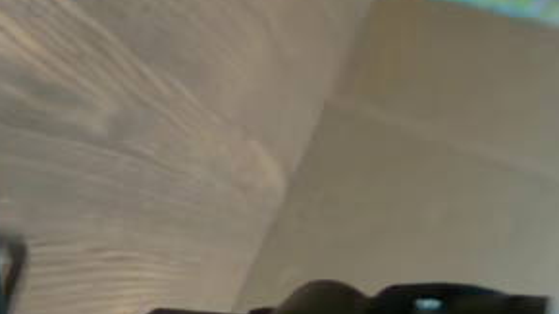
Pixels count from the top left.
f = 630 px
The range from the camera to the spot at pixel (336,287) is 30.6 cm.
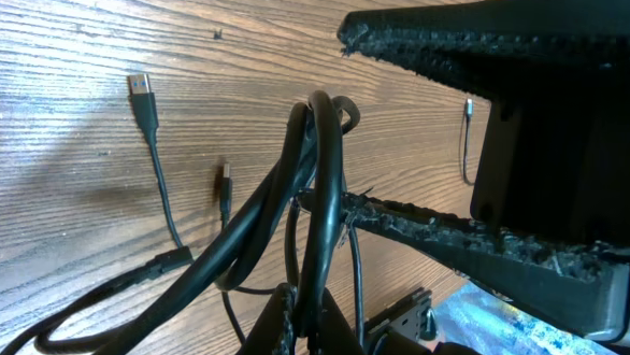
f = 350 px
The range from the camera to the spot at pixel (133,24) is 23.8 cm.
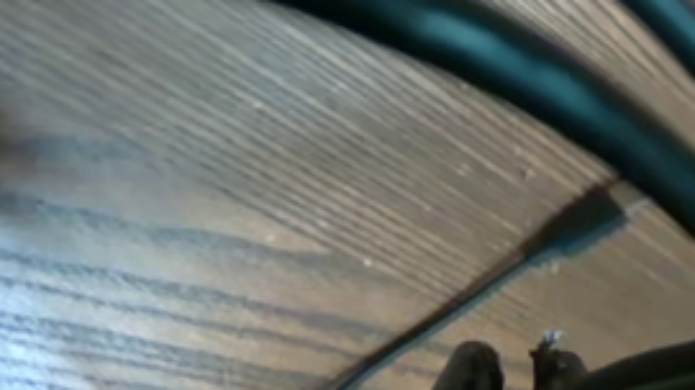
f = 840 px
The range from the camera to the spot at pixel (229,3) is 23.6 cm.
